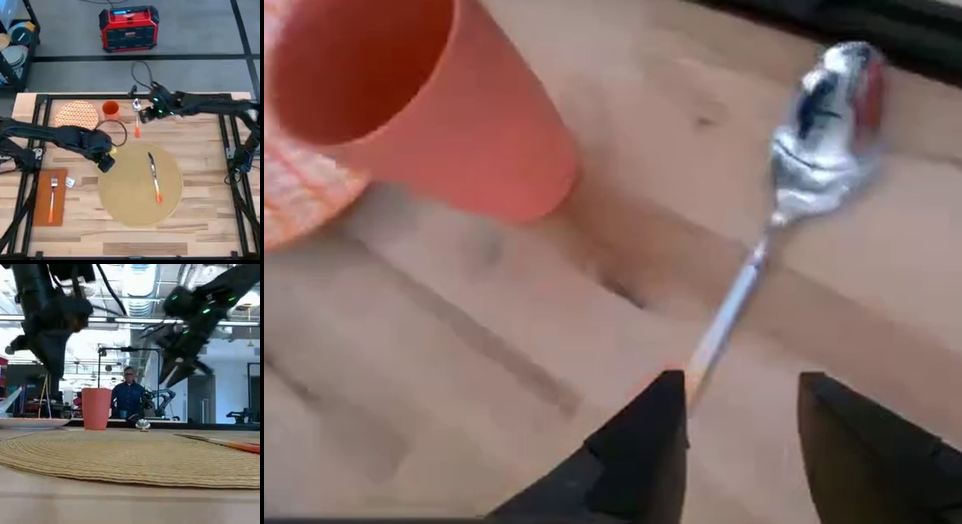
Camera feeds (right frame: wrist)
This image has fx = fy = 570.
For alignment with the orange cup at (418, 100), how should the TCP move sideways and vertically in the tool frame? [millimeters] Leave out the unit. Positive means left and down.
Answer: +93, -53
I want to know how far the orange cup at (418, 100) is from the camera. [millimeters] Leave out the unit.
Answer: 168
